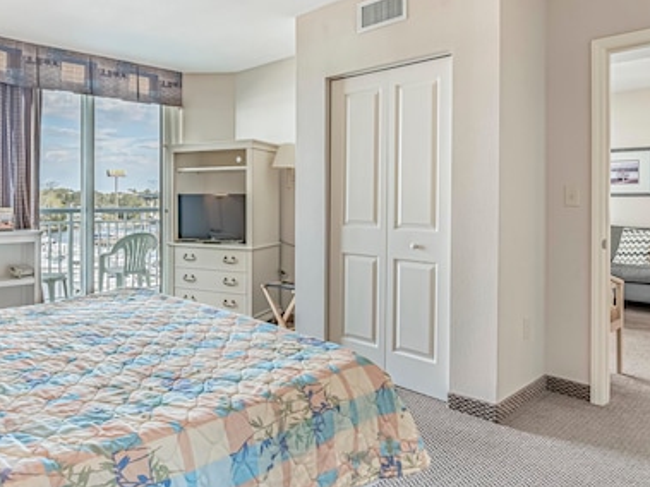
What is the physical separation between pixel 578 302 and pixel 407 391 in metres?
1.14

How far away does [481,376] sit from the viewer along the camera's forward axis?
3014mm

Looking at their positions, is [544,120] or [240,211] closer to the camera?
[544,120]

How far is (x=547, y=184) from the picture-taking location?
338 cm

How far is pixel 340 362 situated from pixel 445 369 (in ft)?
5.07

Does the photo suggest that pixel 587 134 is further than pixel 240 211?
No

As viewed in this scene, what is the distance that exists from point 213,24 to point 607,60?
2.59 m

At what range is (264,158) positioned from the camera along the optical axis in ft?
15.6

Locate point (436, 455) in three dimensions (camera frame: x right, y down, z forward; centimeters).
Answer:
(49, 97, 258)

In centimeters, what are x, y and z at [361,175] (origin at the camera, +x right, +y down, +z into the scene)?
(22, -46, 349)

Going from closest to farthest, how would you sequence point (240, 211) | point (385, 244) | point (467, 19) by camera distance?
1. point (467, 19)
2. point (385, 244)
3. point (240, 211)

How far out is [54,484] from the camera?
40.2 inches

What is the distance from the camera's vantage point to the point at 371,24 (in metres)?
3.25

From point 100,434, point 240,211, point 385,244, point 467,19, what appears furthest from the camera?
point 240,211

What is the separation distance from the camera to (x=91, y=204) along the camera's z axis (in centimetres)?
452

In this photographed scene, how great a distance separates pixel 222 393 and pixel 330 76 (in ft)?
8.48

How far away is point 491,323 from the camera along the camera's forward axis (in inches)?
116

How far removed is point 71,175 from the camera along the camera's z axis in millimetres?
4366

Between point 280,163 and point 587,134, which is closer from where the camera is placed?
point 587,134

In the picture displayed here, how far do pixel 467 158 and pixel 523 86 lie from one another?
22.2 inches

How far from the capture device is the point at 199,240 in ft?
15.9

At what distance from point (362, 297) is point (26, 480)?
2697 mm

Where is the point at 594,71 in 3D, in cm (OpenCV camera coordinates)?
(153, -101, 318)
